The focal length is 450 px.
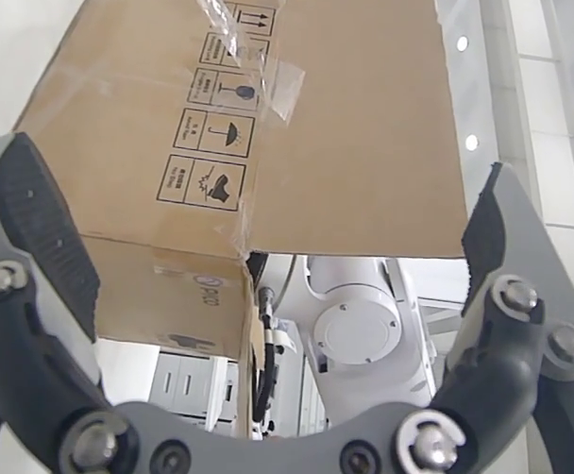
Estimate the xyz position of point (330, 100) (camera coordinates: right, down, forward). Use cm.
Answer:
(3.0, -8.9, 28.9)

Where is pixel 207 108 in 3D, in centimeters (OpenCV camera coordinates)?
(-5.3, -8.5, 29.0)

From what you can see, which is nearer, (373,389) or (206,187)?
(206,187)

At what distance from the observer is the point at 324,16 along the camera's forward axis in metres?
0.318

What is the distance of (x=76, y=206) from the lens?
0.257 m

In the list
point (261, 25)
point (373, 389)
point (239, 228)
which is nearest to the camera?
point (239, 228)

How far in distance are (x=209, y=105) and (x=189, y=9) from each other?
0.095 m

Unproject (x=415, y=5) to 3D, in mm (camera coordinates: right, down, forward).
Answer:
(97, -171, 312)

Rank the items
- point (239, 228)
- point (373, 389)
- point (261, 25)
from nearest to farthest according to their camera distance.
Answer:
point (239, 228)
point (261, 25)
point (373, 389)

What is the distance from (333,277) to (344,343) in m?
0.056

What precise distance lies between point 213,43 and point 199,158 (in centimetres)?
9.9

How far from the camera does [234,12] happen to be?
32.8 centimetres

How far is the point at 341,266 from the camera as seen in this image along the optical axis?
41.1cm

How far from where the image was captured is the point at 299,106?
0.289 m

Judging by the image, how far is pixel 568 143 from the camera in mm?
6948

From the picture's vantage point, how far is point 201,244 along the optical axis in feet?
0.843

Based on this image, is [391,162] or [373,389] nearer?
[391,162]

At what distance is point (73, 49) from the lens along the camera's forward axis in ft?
0.978

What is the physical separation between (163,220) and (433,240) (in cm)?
14.8

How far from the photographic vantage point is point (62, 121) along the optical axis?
0.275 m

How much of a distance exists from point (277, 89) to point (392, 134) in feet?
0.269

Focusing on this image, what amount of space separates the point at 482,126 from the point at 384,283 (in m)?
8.164
